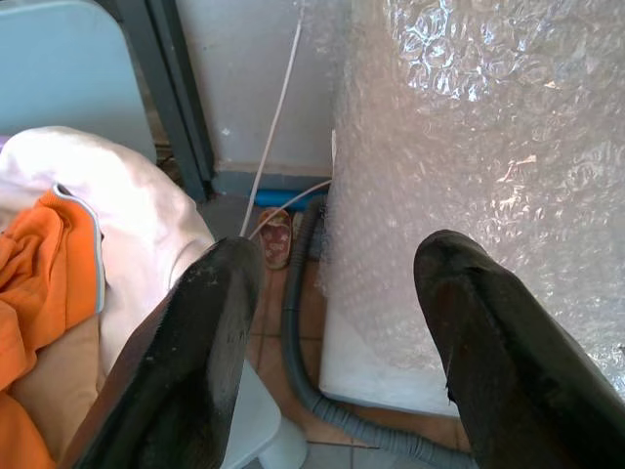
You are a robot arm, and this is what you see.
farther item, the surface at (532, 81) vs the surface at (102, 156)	surface at (102, 156)
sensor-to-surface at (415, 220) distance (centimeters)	21.3
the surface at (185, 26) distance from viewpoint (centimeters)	74.2
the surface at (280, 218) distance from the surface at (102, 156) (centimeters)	65.8
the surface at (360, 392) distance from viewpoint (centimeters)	63.2
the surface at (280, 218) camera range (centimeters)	92.0
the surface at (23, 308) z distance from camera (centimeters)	23.4
